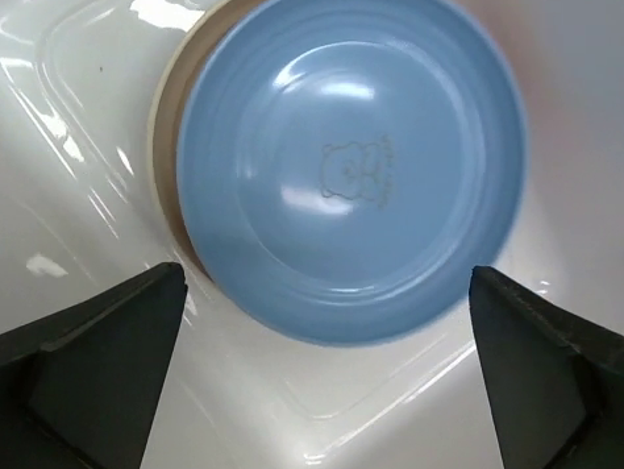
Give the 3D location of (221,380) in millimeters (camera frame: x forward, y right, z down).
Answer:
(357, -61, 98)

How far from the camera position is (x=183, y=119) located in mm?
253

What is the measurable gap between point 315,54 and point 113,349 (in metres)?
0.199

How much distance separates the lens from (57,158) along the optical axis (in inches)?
11.84

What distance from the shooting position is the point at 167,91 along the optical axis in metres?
0.257

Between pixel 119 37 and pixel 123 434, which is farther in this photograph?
pixel 119 37

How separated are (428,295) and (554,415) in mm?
212

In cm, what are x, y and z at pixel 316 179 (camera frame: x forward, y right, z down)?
(28.1, 0.3, -3.0)

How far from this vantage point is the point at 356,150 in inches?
11.17

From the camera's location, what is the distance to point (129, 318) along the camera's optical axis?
4.60 inches

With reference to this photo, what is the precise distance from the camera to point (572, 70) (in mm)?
266

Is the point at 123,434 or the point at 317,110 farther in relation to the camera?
the point at 317,110

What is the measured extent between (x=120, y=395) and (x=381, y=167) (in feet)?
0.674

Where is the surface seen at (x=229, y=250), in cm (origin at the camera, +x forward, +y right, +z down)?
(27.6, -4.3, 0.9)

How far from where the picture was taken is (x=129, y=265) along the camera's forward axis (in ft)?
1.065

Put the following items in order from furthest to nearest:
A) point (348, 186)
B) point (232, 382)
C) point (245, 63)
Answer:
point (232, 382)
point (348, 186)
point (245, 63)

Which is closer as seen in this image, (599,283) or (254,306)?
(254,306)

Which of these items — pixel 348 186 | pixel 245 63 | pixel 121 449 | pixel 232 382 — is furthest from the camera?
pixel 232 382

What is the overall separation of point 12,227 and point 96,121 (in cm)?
7.8

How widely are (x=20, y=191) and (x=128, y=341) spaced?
230 millimetres

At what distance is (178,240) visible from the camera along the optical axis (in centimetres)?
28.9

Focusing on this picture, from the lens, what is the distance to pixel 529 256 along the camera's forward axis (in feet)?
1.296

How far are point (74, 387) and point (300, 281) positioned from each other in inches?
7.71
